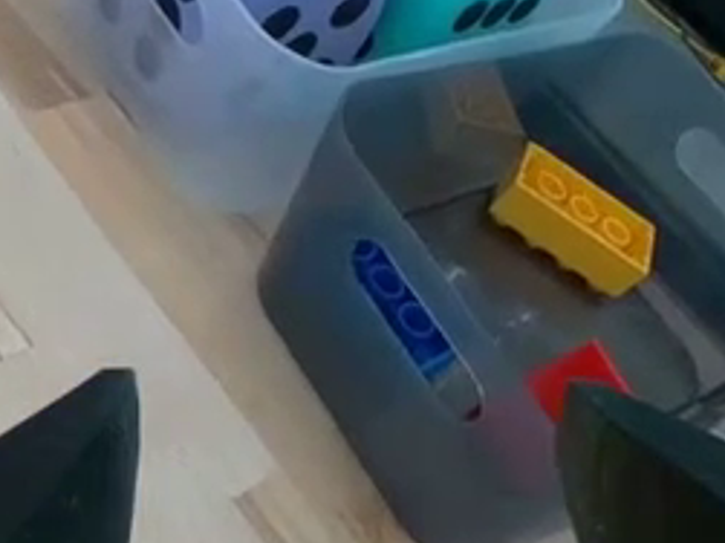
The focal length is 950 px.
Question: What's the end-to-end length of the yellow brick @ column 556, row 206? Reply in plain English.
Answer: Roughly 66 mm.

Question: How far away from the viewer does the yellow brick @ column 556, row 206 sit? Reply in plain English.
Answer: Around 380 mm.

